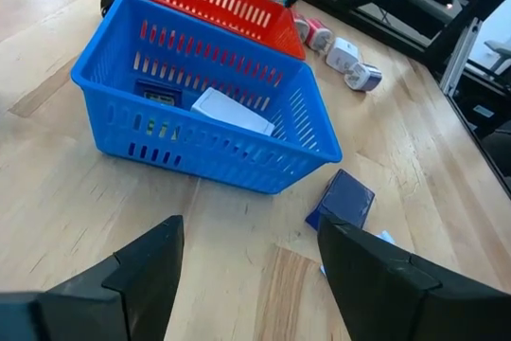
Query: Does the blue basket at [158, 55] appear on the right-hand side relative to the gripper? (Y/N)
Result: N
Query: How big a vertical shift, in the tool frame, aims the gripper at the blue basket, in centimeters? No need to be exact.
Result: up by 6
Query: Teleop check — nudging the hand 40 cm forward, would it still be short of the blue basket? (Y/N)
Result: N
